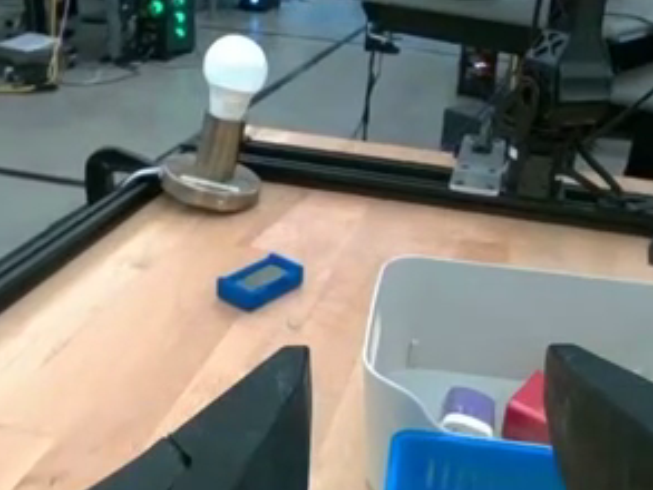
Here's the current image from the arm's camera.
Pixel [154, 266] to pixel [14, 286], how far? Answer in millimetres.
105 mm
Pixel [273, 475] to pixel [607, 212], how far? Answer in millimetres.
680 mm
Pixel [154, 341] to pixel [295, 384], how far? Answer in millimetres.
420 mm
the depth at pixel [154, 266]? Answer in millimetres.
588 mm
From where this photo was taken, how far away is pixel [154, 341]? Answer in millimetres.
493 mm
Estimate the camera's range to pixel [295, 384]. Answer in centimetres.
9.1 cm
